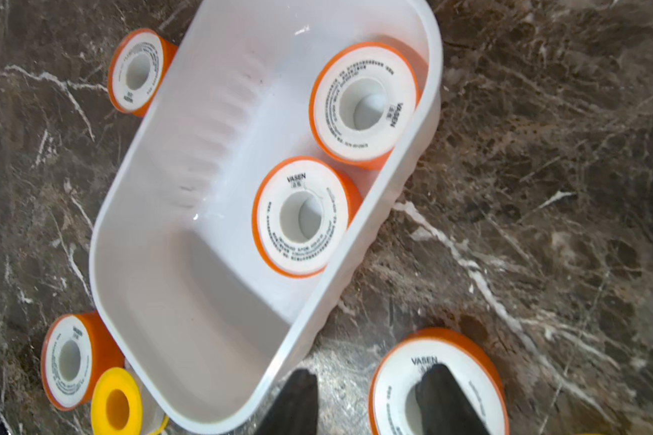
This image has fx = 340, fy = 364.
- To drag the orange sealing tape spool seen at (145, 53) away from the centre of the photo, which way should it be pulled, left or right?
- Left
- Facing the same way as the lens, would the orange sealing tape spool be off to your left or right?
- Left
